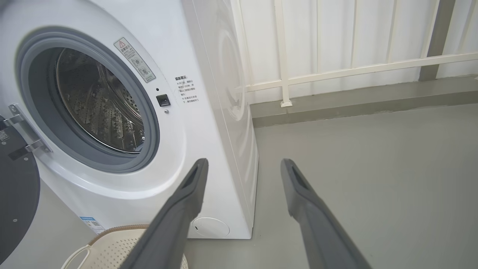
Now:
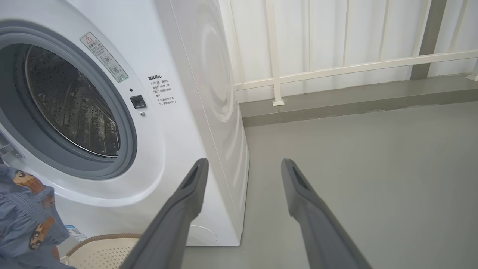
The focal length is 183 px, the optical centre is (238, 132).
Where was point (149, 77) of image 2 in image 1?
[176, 78]
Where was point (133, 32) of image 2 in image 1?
[163, 38]
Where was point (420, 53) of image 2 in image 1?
[428, 54]
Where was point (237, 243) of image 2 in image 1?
[249, 237]
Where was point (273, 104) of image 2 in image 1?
[281, 105]
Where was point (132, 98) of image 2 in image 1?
[158, 97]
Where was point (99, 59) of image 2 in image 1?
[130, 62]
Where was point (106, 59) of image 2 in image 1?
[137, 61]
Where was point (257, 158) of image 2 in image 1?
[266, 157]
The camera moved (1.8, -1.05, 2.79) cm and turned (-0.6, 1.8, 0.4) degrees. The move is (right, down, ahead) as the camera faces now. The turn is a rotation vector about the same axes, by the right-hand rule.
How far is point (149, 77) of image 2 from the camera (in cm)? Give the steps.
Match in image 1: (176, 78)
Lens distortion: small
With the camera's turn undone = (176, 78) rotated by (0.6, -1.8, -0.4) degrees = (169, 76)
Parallax in x = 169 − 149 = 20 px
Pixels from centre = 169 − 238 = -69 px
Depth = (focal length × move right − pixels from centre × move ahead) / parallax = (183 × 1.8 − (-69) × 2.79) / 20 = (329.4 − (-192.51)) / 20 = 521.91 / 20 = 26.1 cm
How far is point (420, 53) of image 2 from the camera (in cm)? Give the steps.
Match in image 1: (428, 54)
Lens distortion: too large to triangulate
Depth ≈ 89.7 cm
